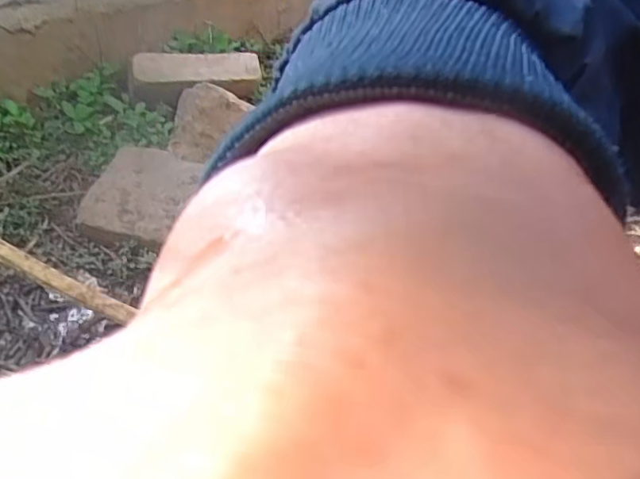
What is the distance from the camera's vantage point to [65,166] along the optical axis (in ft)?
3.663

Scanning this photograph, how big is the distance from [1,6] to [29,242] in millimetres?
462

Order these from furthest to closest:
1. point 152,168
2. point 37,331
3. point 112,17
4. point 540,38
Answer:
point 112,17
point 152,168
point 37,331
point 540,38

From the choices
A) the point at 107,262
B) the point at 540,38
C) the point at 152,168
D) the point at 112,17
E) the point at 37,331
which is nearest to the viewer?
the point at 540,38

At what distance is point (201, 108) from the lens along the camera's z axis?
1106 millimetres

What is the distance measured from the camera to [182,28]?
4.157ft

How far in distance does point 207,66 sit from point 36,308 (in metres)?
0.624

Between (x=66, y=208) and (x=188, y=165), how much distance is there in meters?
0.234

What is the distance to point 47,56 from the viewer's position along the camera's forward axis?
1117 millimetres

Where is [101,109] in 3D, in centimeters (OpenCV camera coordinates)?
(-45.4, -26.9, 118.0)

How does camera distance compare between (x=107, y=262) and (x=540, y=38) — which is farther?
(x=107, y=262)

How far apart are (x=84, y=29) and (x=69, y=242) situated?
0.438 metres

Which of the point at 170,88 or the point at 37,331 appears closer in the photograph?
the point at 37,331

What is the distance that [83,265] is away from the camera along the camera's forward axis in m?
0.929

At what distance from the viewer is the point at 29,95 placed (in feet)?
3.708

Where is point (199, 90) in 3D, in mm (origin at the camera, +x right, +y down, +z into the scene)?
(-235, -291, 1113)

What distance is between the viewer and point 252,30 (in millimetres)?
1471

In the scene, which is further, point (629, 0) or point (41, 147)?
point (41, 147)

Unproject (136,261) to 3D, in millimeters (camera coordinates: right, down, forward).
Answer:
(-305, 36, 944)

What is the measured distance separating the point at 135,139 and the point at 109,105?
0.094 metres

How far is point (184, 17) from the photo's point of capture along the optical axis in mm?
1257

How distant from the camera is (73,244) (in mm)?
961

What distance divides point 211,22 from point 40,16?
14.25 inches
